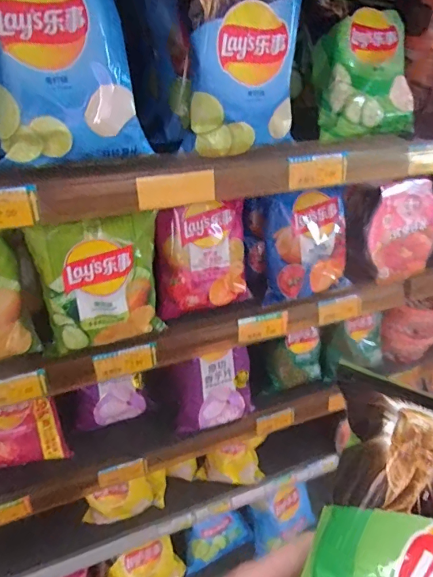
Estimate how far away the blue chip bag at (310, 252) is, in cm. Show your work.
Endpoints: (307, 190), (306, 297)
Physical size: about 17.5 cm
Size in the image = sqrt((307 - 306)^2 + (297 - 190)^2) = 107 px
Focal length: about 420 px
Distance = focal length * physical size / size in the image = 420 * 17.5 / 107 = 68.7 cm
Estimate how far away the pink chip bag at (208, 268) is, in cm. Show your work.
Endpoints: (202, 203), (202, 309)
Physical size: about 16.5 cm
Size in the image = 309 - 203 = 106 px
Distance = focal length * physical size / size in the image = 420 * 16.5 / 106 = 65.4 cm
